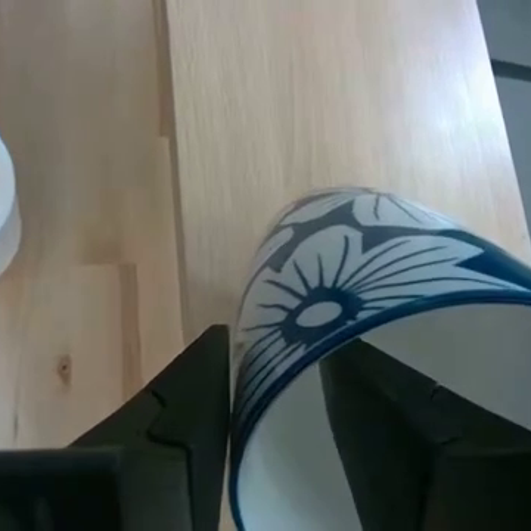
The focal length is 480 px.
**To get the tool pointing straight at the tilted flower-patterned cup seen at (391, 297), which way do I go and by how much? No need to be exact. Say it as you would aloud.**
right by two centimetres, then up by two centimetres

